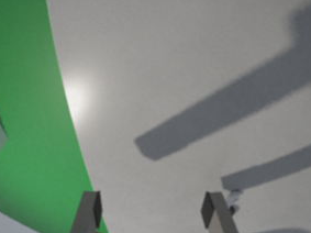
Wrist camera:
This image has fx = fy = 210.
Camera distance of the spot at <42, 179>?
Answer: Close to 1.71 metres.
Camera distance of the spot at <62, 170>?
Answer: Close to 1.48 metres.
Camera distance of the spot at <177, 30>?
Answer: Close to 0.08 metres.
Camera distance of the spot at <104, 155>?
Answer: Close to 0.14 metres.
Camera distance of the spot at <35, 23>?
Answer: Close to 0.74 metres.
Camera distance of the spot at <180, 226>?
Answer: Close to 0.19 metres.
